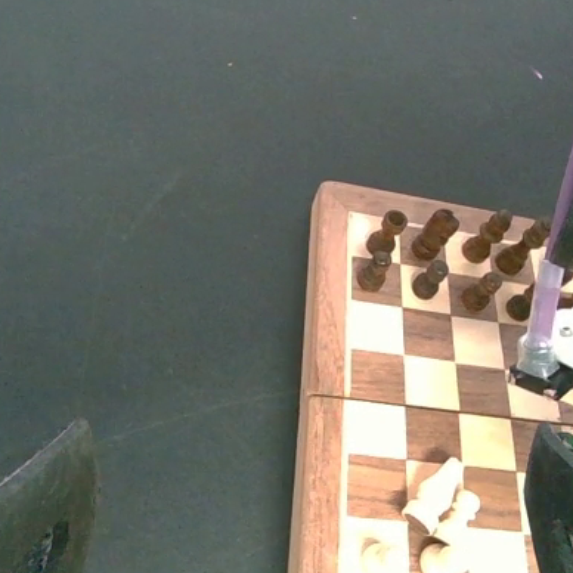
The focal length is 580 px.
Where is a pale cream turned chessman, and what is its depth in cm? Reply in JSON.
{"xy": [421, 513], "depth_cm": 26.7}
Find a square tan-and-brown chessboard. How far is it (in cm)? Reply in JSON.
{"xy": [408, 392], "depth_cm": 31.2}
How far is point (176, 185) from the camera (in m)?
0.377
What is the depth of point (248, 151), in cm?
40.4
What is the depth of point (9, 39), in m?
0.410
